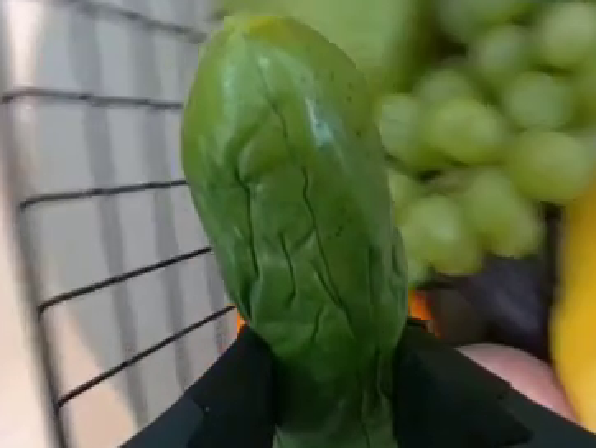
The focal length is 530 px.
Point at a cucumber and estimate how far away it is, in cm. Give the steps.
Location: (302, 269)
Edge pixels: (237, 305), (406, 269)
Apparent size = sqrt((406 - 237)^2 + (305 - 269)^2) = 173 px
Actual size ≈ 2.9 cm
Distance = focal length * actual size / apparent size = 530 * 2.9 / 173 = 8.9 cm
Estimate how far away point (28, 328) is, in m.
0.294
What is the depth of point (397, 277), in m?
0.087
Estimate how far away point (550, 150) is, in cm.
14.3
